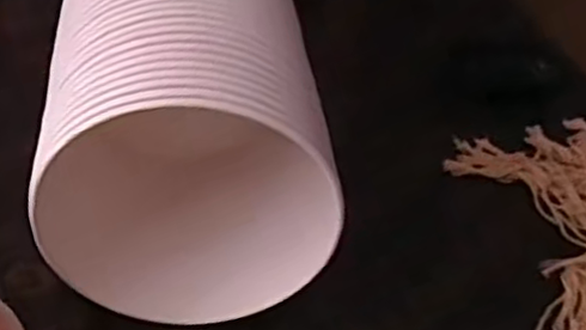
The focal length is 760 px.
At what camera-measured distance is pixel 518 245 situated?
1.909 ft

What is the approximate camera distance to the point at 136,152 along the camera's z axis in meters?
0.455

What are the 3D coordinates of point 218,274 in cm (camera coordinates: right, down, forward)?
(-4.6, 6.6, 45.2)

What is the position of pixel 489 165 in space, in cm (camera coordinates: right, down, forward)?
(15.0, 0.1, 63.1)

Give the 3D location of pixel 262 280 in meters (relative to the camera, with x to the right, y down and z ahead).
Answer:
(-0.019, 0.068, 0.448)

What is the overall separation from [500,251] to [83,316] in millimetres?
309

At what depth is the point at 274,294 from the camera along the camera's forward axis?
0.443 m

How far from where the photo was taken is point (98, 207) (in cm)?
45.0

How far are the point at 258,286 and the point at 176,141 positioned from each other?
100 millimetres

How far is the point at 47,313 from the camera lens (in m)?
0.433

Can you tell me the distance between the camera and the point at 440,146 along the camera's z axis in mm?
652

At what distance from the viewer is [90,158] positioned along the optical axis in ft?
1.478

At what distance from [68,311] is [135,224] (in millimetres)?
66

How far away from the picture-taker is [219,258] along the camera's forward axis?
45.4cm

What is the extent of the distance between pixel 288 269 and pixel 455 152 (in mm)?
249

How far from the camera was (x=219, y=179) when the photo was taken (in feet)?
1.503

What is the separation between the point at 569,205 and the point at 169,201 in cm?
30.9

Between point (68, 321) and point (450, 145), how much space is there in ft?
1.161
